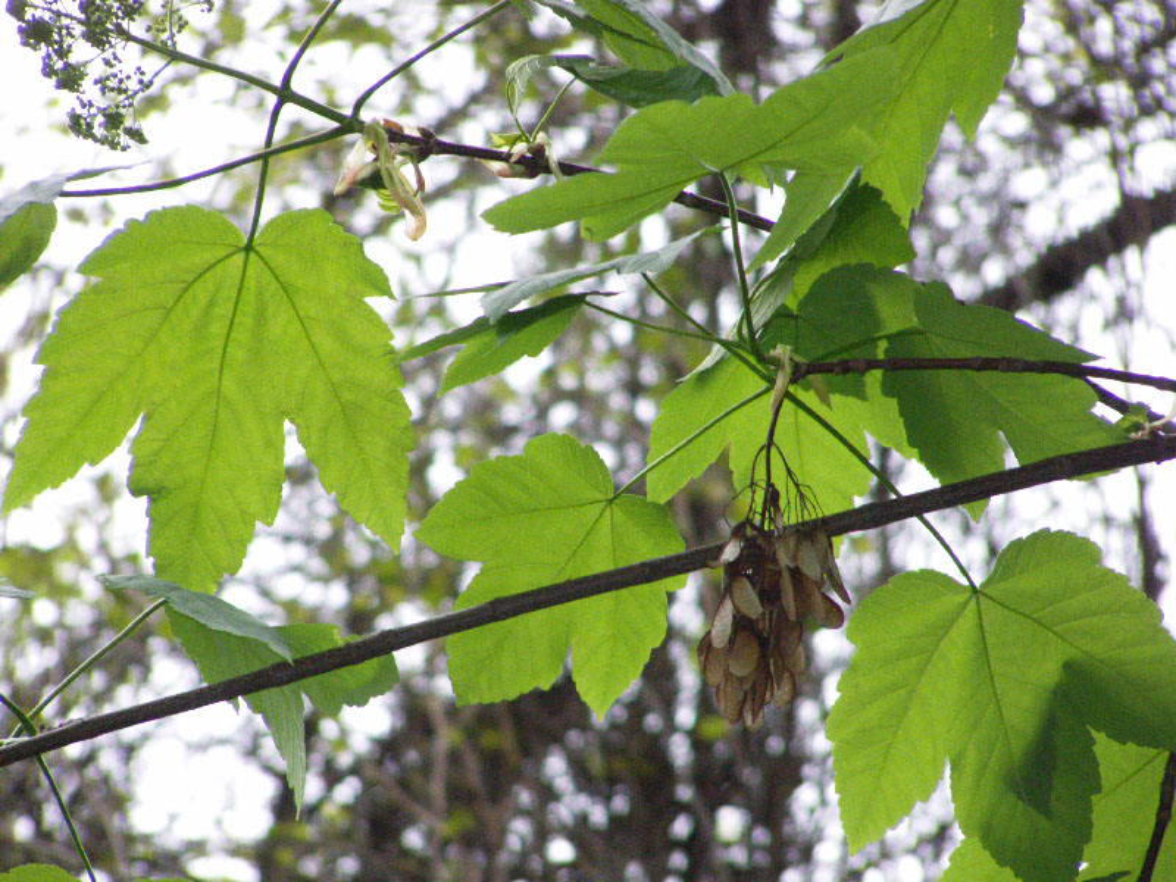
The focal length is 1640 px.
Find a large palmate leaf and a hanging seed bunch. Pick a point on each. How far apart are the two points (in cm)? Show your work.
Large palmate leaf: pixel (713, 146), depth ≈ 58.4 cm
Hanging seed bunch: pixel (769, 594), depth ≈ 64.4 cm
Difference across the image ≈ 16.7 cm
Depth difference = 64.4 − 58.4 = 6.0 cm
Total distance = √(difference across the image² + depth difference²) = √(16.7² + 6.0²) = 17.7 cm
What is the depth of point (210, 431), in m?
0.74
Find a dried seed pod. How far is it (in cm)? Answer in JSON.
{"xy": [831, 565], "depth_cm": 62.6}
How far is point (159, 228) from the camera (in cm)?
72.4
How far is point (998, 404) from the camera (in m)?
0.68
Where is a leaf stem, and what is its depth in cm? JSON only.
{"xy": [213, 169], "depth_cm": 66.5}
